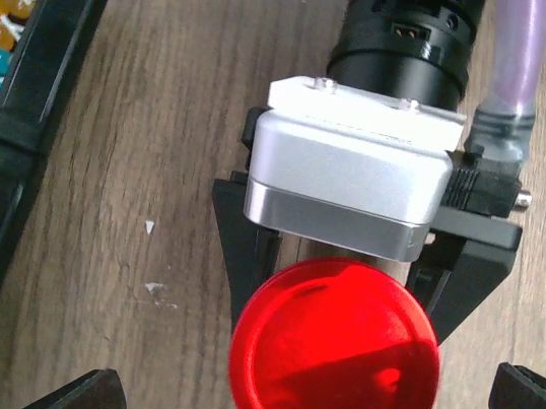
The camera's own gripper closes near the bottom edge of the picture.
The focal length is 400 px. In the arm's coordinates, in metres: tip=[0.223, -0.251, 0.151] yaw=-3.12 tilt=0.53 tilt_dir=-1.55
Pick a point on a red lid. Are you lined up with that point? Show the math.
Red lid: at (334, 354)
Going straight down, the gripper lands at: (308, 371)
Gap right in the picture ≈ 0.007 m
Gap up in the picture ≈ 0.005 m
Picture right, in the arm's axes = (cos(yaw), sin(yaw)) = (cos(-3.12), sin(-3.12)) = (-1.000, -0.022)
Picture up, in the arm's axes = (-sin(yaw), cos(yaw)) = (0.022, -1.000)
Move = gap right * picture right + gap up * picture up = 0.007 * (-1.000, -0.022) + 0.005 * (0.022, -1.000) = (-0.007, -0.005) m
Goal = tip + move = (0.223, -0.251) + (-0.007, -0.005) = (0.216, -0.256) m
Distance to move = sqrt((-0.007)^2 + (-0.005)^2) = 0.009 m
Lined up (within 0.02 m)? 0.009 < 0.02, so yes
